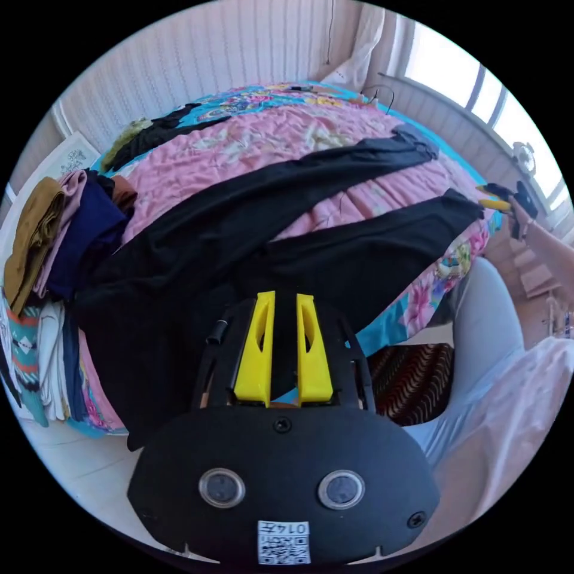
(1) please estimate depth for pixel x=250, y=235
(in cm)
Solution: I'd say 21.4 cm.
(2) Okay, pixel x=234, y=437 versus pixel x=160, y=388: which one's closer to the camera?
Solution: Should be pixel x=234, y=437.
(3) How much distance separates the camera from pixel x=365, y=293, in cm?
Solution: Roughly 20.0 cm.
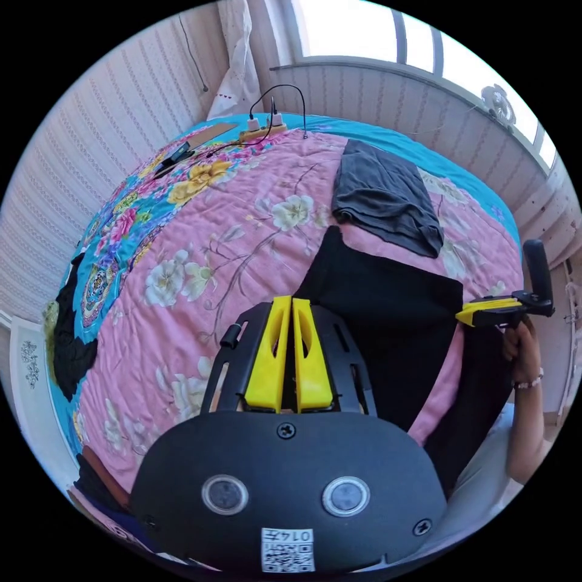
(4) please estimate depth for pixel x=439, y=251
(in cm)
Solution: I'd say 22.0 cm.
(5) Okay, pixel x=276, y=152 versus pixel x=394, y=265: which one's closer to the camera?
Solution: Should be pixel x=394, y=265.
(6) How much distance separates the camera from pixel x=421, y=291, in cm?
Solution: Roughly 21.2 cm.
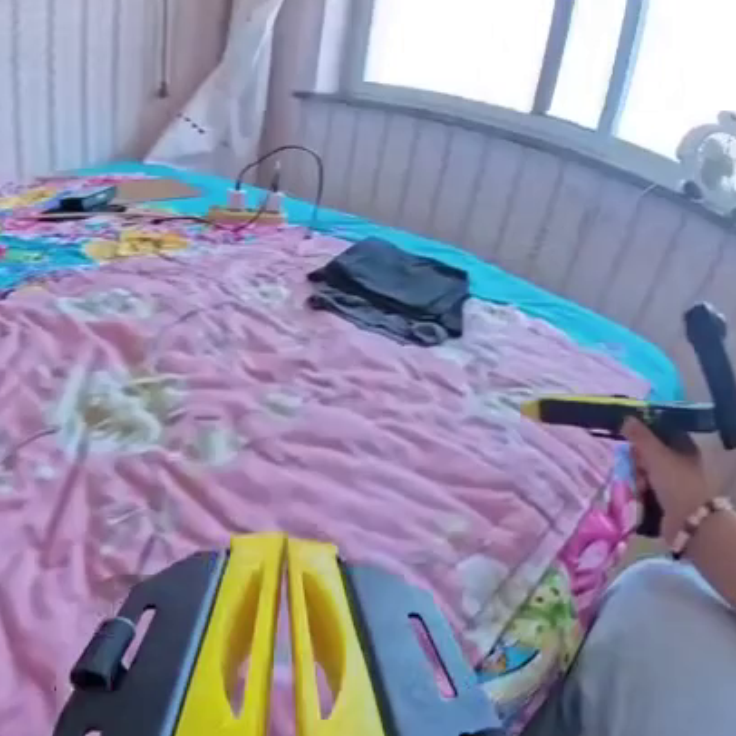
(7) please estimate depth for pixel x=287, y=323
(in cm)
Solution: I'd say 70.6 cm.
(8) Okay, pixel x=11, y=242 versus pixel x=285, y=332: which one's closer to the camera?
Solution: Should be pixel x=285, y=332.
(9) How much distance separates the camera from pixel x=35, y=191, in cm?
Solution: Roughly 132.1 cm.
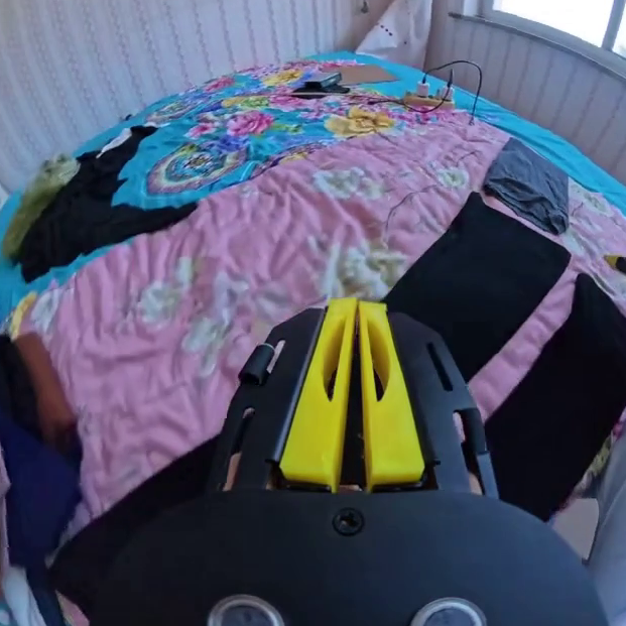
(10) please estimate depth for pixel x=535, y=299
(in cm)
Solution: I'd say 35.8 cm.
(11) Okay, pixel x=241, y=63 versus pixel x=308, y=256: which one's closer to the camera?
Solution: Should be pixel x=308, y=256.
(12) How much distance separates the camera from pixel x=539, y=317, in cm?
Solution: Roughly 34.3 cm.
